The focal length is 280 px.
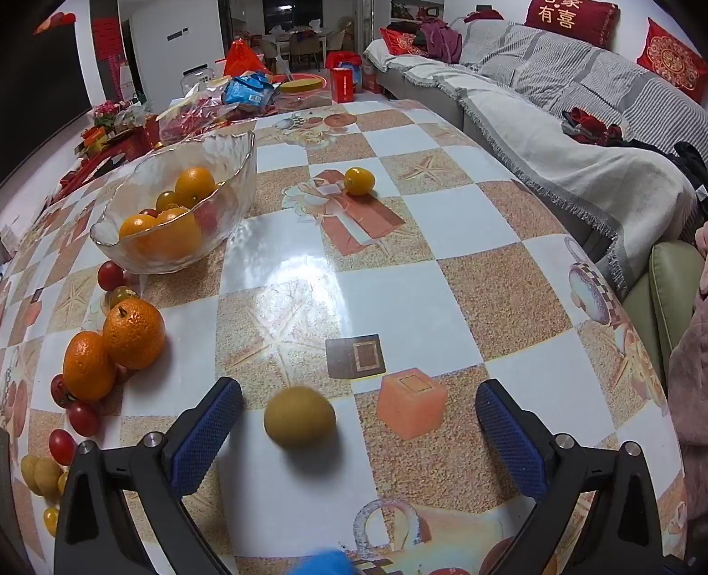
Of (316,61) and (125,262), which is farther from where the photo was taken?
(316,61)

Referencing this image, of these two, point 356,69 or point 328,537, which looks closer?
point 328,537

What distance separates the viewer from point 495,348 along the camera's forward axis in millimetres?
118

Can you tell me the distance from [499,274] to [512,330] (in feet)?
0.12

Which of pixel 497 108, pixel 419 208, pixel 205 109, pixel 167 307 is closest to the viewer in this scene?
pixel 167 307

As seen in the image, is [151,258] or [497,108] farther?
[497,108]

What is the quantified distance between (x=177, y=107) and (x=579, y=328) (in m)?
0.97

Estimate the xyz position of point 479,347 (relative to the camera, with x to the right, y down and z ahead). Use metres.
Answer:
(0.059, 0.028, 0.120)

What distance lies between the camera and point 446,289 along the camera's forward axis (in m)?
0.14

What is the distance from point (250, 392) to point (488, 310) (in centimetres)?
12.1

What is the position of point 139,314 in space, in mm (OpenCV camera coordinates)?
(-103, 11, 106)

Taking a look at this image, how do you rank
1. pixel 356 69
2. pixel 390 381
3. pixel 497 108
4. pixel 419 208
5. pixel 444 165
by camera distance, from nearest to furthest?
pixel 390 381
pixel 419 208
pixel 444 165
pixel 497 108
pixel 356 69

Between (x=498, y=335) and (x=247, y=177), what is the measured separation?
16.2cm

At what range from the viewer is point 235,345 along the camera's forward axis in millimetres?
125

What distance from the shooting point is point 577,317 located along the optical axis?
0.391 feet

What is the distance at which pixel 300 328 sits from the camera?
0.429ft

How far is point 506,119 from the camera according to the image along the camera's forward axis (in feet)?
2.52

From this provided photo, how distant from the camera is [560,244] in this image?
5.94 inches

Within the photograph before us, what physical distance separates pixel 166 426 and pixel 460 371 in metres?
0.14

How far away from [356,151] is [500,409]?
0.24 m

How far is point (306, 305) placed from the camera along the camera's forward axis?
0.455 ft

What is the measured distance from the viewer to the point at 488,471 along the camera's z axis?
86 mm

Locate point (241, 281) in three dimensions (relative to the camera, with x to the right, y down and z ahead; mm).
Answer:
(-63, -4, 149)
